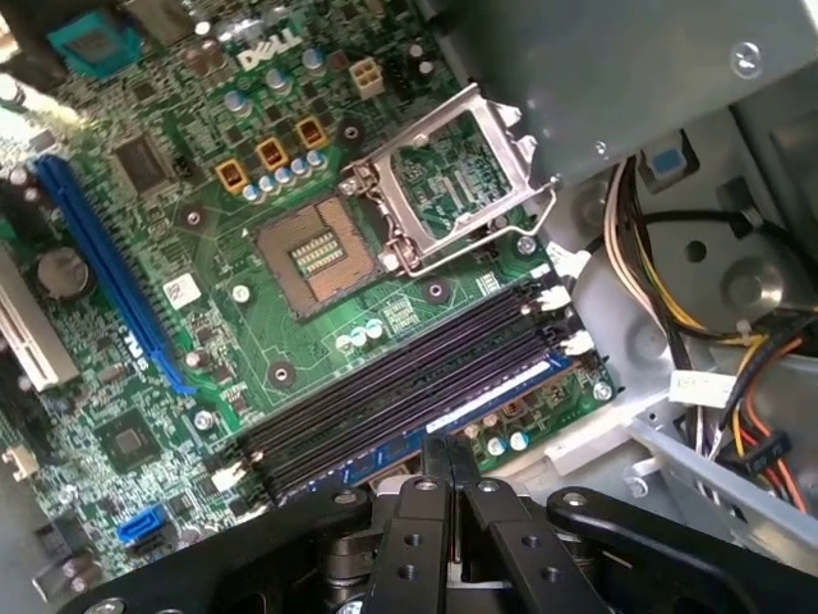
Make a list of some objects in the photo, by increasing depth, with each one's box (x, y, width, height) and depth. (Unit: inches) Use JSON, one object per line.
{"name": "blue SATA connector", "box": [47, 9, 95, 70], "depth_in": 7.4}
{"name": "white PCI slot", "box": [0, 243, 79, 148], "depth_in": 7.7}
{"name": "blue PCIe slot", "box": [308, 353, 266, 137], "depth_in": 7.7}
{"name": "blue PCIe slot", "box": [35, 155, 161, 239], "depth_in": 7.7}
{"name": "green computer motherboard", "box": [0, 0, 611, 583], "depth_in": 8.2}
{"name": "black RAM slot", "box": [247, 307, 274, 142], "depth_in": 8.3}
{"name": "metal CPU socket bracket", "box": [339, 84, 217, 194], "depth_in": 8.3}
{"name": "blue PCIe slot", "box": [116, 504, 51, 41], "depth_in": 8.3}
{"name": "black RAM slot", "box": [238, 283, 299, 165], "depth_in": 8.3}
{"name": "black RAM slot", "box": [267, 333, 277, 156], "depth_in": 8.4}
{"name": "multicolored wire bundle", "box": [602, 157, 216, 355], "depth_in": 8.4}

